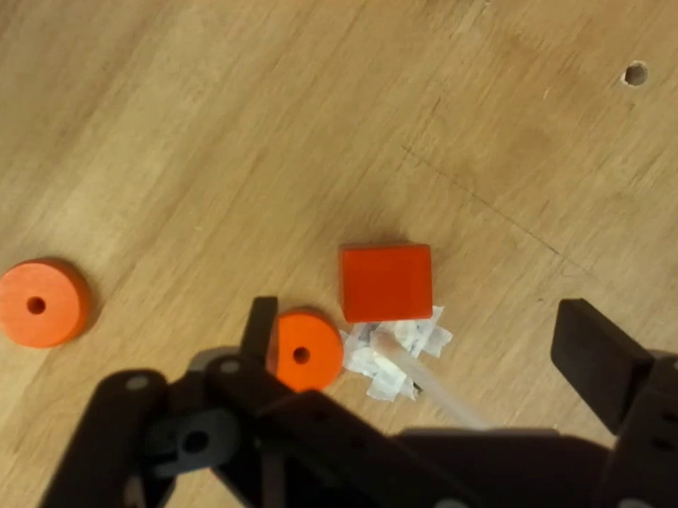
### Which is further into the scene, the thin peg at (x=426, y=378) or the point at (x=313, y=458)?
Looks like the thin peg at (x=426, y=378).

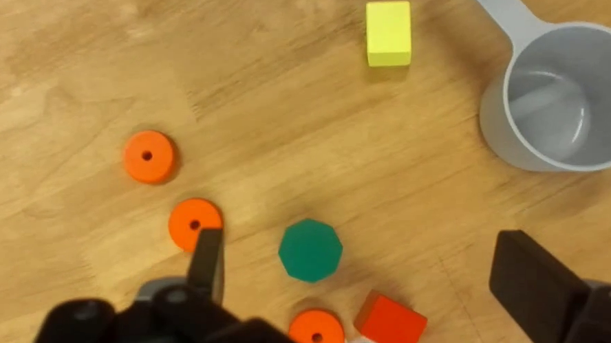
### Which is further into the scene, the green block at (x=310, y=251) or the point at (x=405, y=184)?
Looks like the point at (x=405, y=184).

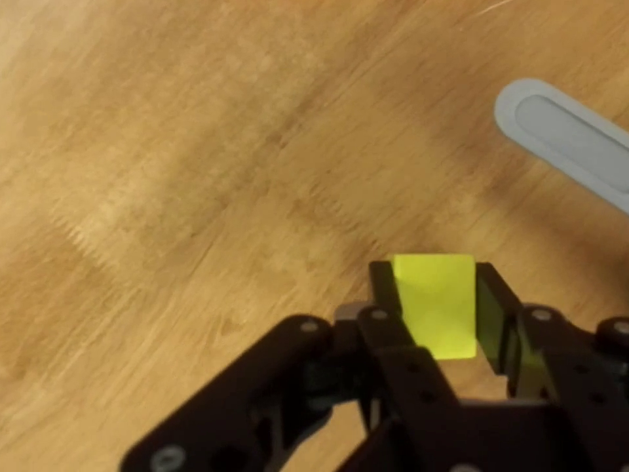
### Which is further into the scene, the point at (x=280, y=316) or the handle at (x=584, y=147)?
Looks like the point at (x=280, y=316).

